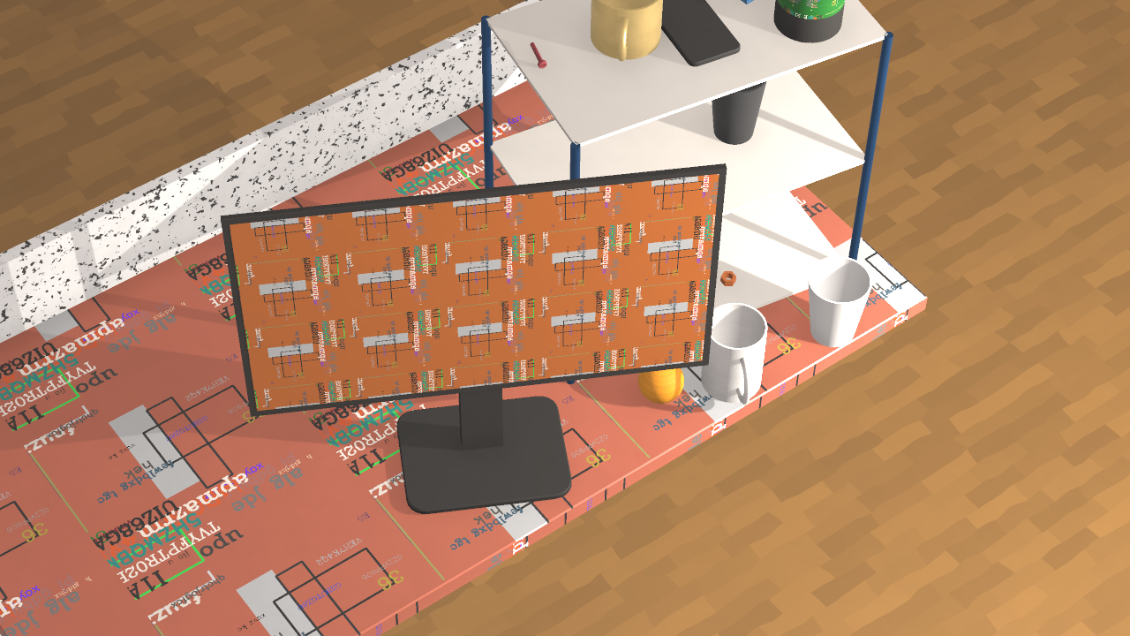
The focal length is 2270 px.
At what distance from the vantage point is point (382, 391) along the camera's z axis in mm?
2898

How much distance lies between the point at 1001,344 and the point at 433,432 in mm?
1649

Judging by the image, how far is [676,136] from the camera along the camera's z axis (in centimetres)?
310.9

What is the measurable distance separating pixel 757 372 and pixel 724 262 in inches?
9.53

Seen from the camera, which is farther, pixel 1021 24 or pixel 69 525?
pixel 1021 24

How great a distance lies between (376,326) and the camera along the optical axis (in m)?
2.80

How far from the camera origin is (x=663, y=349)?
2.92 meters

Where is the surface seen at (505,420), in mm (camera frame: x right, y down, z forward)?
(-80, 138, 3068)

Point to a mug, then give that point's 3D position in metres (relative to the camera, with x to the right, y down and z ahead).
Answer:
(626, 27), at (0.076, -0.359, 2.812)

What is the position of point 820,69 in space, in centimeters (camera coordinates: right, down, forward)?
(54.5, -53.0, 484.2)

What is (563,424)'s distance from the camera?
307.7 centimetres

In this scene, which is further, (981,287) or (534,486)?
(981,287)

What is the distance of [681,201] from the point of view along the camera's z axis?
2712 mm

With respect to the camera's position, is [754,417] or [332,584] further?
[754,417]

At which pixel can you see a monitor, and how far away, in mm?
(477, 314), 2811 mm

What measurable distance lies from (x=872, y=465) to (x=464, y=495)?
136.5cm

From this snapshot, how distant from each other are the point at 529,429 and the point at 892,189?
1761 mm

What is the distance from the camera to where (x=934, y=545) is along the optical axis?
13.276ft

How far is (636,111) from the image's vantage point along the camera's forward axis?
281.6 cm
